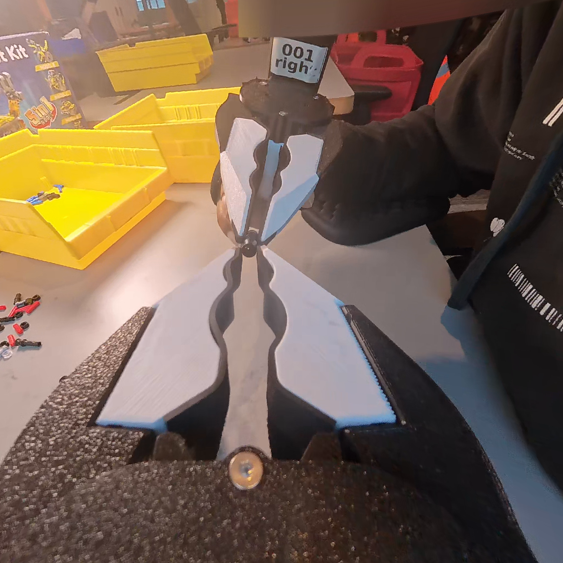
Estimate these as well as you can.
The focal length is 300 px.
How far from the camera would you say the grey table at x=342, y=264 is? Report lengths in mm. Return JSON.
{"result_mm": 340}
In three-dimensional space, how far apart are the grey table at x=342, y=264 and point x=487, y=252? Report lengths in mm. Return JSON.
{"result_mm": 135}
Point x=487, y=546 to point x=424, y=80, how far? Report lengths in mm. Return JSON.
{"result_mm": 1147}
Depth comparison between point x=487, y=252 and point x=390, y=94: which is farther? Return JSON.
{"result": "point x=390, y=94"}
please estimate depth for point x=557, y=45
Report lengths in mm. Return JSON.
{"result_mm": 208}
Depth reading at point x=88, y=26? Report lengths in mm. Return JSON.
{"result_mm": 696}
Does the camera see point x=424, y=80 from a shorter distance than point x=487, y=546? Return JSON.
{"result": false}
